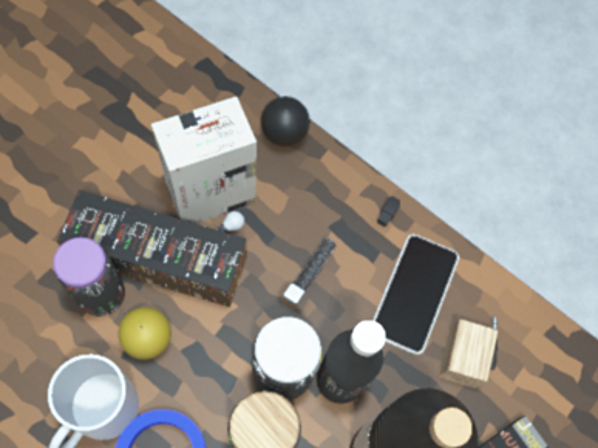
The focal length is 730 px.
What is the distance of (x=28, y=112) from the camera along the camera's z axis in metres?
1.003

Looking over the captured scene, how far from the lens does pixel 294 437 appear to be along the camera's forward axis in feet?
2.414

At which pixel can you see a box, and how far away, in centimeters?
(207, 159), 80.9 centimeters

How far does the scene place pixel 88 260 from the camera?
793mm

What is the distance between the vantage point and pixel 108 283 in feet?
2.702

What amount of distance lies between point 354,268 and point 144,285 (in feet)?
0.887

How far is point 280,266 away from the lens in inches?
37.08

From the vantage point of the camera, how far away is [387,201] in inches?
38.03

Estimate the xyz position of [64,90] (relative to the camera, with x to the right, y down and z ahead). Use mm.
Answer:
(-324, -183, 1019)

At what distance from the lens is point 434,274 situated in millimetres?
943

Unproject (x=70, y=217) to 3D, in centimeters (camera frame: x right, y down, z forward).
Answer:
(-27.4, -0.8, 87.4)

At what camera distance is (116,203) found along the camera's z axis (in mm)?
884
